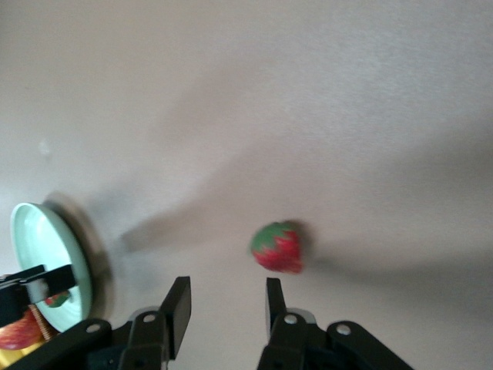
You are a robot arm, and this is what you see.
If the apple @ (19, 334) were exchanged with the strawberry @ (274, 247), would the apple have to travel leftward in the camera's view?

No.

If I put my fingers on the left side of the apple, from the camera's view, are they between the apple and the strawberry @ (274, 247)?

No.

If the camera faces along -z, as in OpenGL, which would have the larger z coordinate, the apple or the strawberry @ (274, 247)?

The strawberry.

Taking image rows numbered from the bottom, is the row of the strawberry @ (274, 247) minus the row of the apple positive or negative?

Positive.

